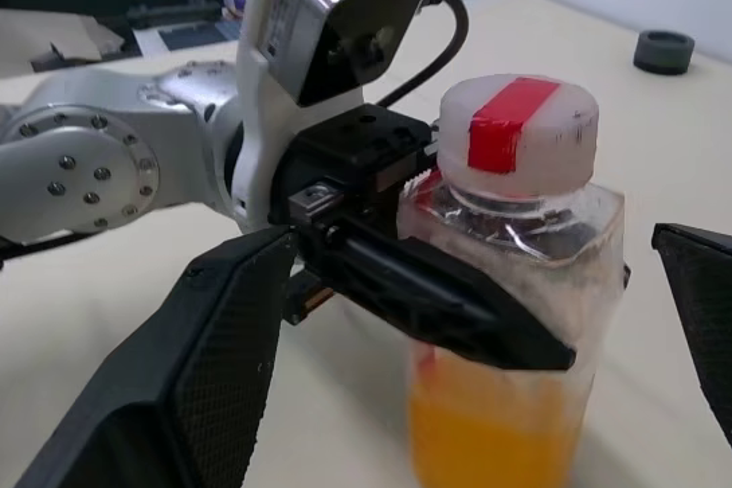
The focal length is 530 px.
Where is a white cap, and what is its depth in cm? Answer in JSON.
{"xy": [517, 133], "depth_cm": 11.3}
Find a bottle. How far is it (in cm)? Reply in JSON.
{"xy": [508, 203], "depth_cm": 12.4}
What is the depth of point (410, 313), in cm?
12.8
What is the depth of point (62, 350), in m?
0.280
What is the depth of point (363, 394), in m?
0.257
